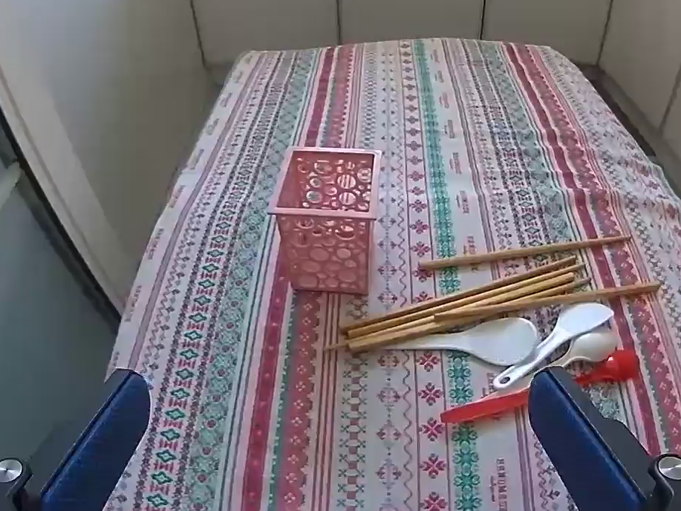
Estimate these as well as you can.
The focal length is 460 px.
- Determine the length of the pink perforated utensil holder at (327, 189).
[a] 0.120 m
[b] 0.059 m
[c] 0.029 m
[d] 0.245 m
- [a]
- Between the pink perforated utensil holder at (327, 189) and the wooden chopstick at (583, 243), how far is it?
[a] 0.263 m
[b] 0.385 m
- [a]
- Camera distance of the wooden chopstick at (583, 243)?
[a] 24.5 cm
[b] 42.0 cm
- [b]
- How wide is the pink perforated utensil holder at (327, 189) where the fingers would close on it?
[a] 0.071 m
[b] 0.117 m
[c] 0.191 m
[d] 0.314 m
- [a]
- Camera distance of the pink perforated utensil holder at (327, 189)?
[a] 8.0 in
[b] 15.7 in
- [b]
